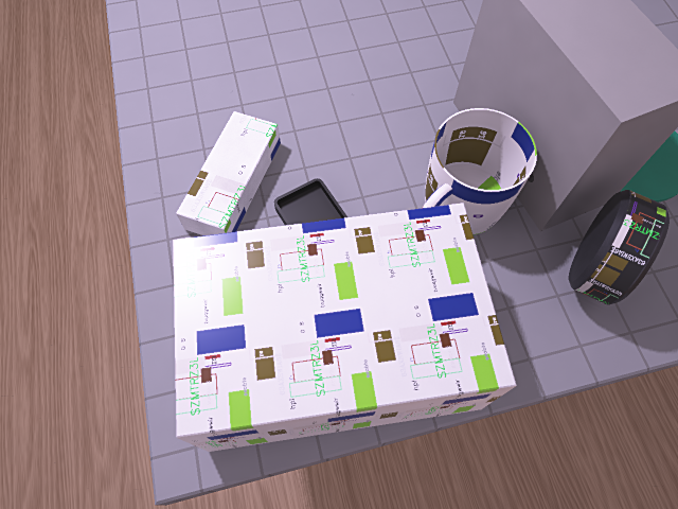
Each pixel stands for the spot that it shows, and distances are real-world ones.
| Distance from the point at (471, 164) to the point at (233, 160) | 21 cm |
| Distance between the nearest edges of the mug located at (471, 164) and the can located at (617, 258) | 6 cm |
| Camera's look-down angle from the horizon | 65° |
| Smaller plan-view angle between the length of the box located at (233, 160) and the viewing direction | 19° |
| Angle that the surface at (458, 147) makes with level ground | 86° |
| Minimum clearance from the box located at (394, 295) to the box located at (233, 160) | 4 cm |
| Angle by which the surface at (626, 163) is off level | 90° |
